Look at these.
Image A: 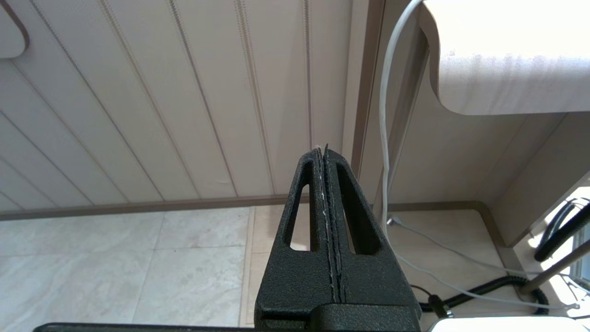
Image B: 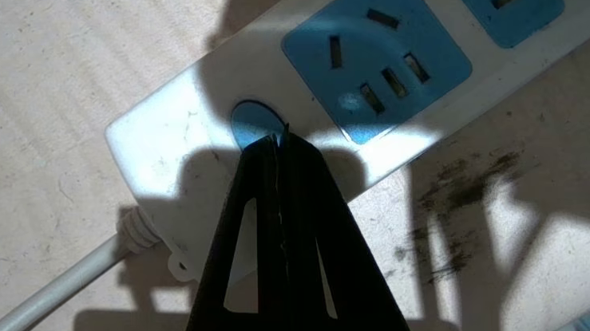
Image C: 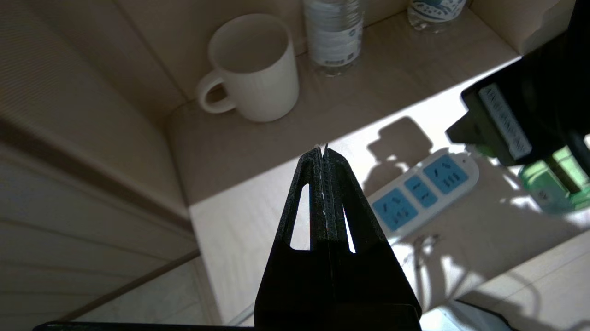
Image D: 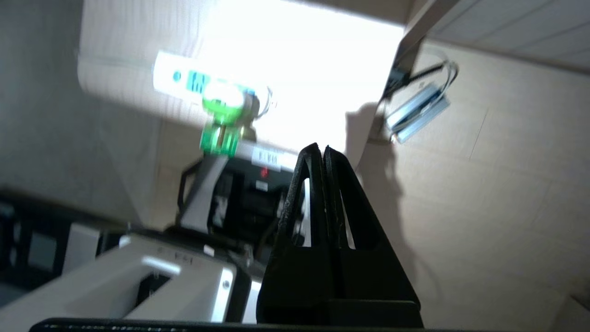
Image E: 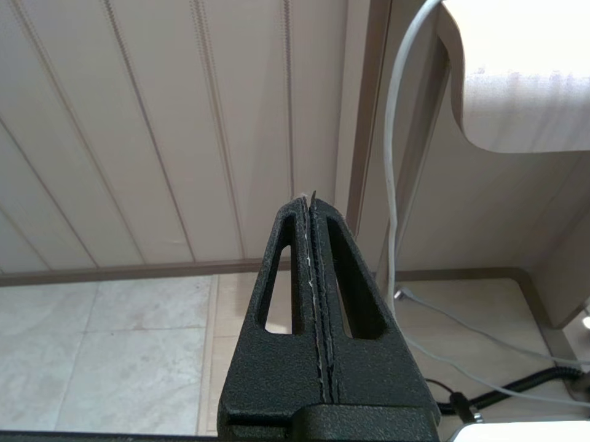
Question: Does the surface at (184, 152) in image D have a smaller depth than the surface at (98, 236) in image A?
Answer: No.

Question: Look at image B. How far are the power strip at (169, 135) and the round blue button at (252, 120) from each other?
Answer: 0.9 inches.

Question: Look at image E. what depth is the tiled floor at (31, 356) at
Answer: 37.6 inches.

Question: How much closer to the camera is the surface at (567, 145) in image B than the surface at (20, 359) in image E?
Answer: 29.7 inches.

